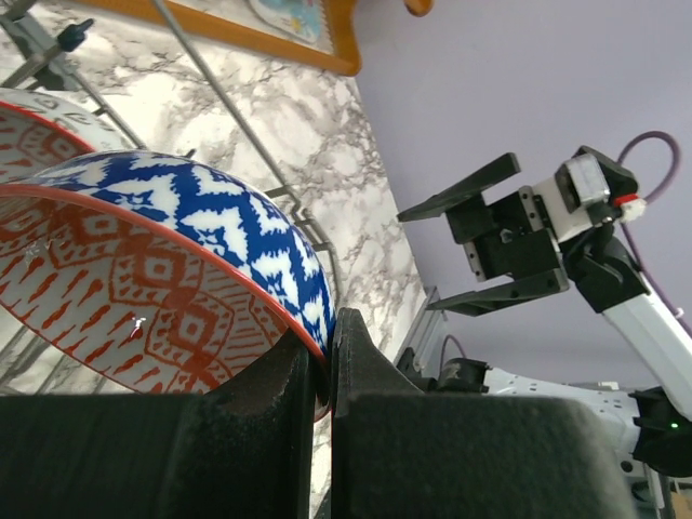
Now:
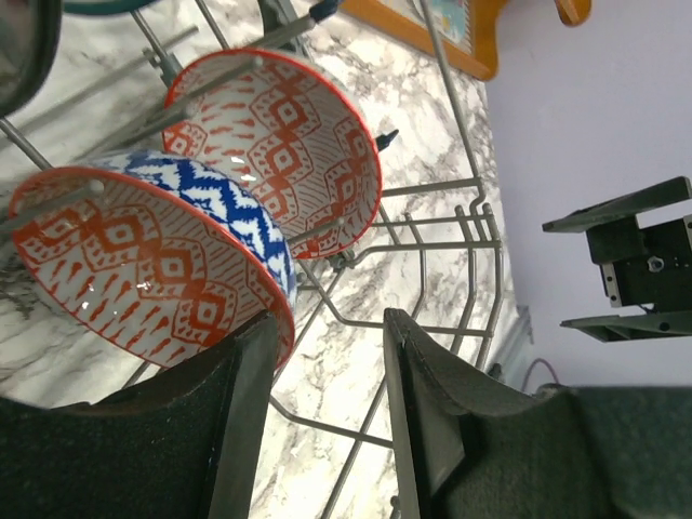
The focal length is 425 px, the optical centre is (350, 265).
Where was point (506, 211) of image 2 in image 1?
[397, 198]
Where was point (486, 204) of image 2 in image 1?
[305, 210]
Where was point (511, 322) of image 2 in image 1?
[421, 304]
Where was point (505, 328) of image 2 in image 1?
[414, 311]
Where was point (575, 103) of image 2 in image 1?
[441, 87]
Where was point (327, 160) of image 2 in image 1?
hidden
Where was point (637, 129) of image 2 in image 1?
[498, 106]
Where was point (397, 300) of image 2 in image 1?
hidden
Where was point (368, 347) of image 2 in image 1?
hidden
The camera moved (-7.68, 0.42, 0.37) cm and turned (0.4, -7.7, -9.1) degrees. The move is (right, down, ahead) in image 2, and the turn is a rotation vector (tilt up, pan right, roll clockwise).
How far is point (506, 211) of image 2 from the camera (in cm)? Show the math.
In image 1: (397, 198)
Lens distortion: small
With the camera's turn undone = (397, 198) rotated by (-0.4, 7.7, 9.1) degrees = (466, 212)
Parallax in x = 466 - 506 = -40 px
Pixels from centre = 466 - 350 = 116 px
Depth = (focal length * move right - pixels from centre * move ahead) / parallax = (425 * (-7.68) - 116 * 0.37) / (-40) = (-3264 - 42.92) / (-40) = -3306.92 / (-40) = 82.7 cm
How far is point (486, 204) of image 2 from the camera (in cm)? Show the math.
In image 1: (305, 210)
Lens distortion: small
With the camera's turn undone = (305, 210) rotated by (-0.4, 7.7, 9.1) degrees = (371, 211)
Parallax in x = 371 - 486 = -115 px
Pixels from centre = 371 - 350 = 21 px
Depth = (focal length * move right - pixels from centre * move ahead) / parallax = (425 * (-7.68) - 21 * 0.37) / (-115) = (-3264 - 7.77) / (-115) = -3271.77 / (-115) = 28.5 cm
